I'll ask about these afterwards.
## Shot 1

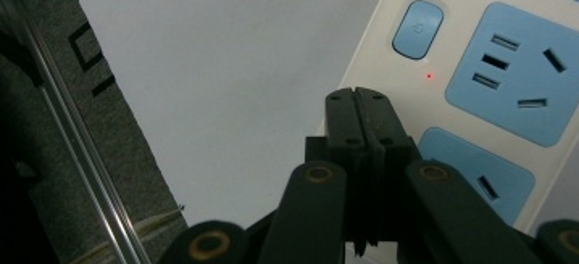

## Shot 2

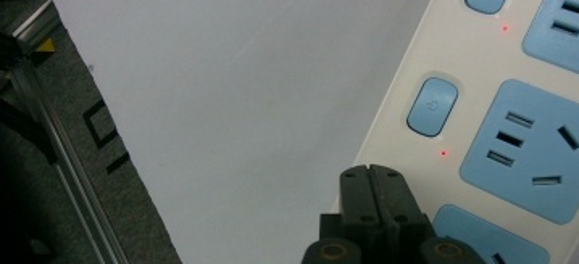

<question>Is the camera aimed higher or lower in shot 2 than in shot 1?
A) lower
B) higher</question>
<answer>B</answer>
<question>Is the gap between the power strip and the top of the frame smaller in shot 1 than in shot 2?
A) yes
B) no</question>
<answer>A</answer>
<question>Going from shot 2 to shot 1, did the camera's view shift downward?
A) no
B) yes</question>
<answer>B</answer>
